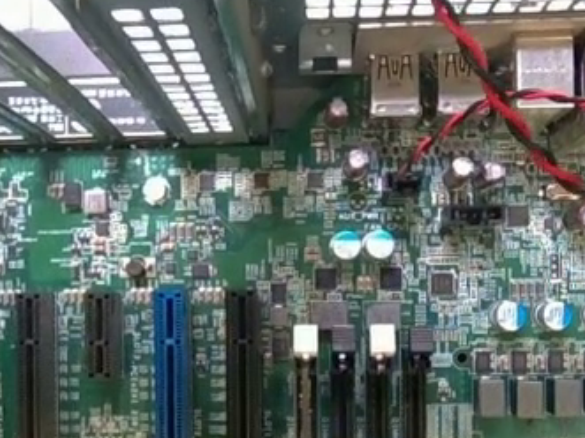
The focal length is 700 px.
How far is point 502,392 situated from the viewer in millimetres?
192

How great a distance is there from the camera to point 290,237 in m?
0.206

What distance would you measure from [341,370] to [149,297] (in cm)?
6.1

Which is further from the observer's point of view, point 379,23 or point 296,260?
point 296,260

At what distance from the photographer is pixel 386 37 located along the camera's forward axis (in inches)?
7.15

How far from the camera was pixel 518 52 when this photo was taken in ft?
0.595

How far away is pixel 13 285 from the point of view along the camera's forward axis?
0.675 ft

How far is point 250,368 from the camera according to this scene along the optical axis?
194mm

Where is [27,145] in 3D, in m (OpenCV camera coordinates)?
(-0.080, -0.022, 0.209)

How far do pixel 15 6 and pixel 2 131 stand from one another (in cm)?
8.6

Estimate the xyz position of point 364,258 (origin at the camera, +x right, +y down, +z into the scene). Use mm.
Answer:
(21, 12, 204)

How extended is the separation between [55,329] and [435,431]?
11.6 cm

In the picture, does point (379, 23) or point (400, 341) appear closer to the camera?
point (379, 23)

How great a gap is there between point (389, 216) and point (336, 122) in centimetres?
3.1

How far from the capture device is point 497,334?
201mm

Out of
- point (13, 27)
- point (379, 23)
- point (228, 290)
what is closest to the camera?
point (13, 27)

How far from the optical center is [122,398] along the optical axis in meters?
0.201
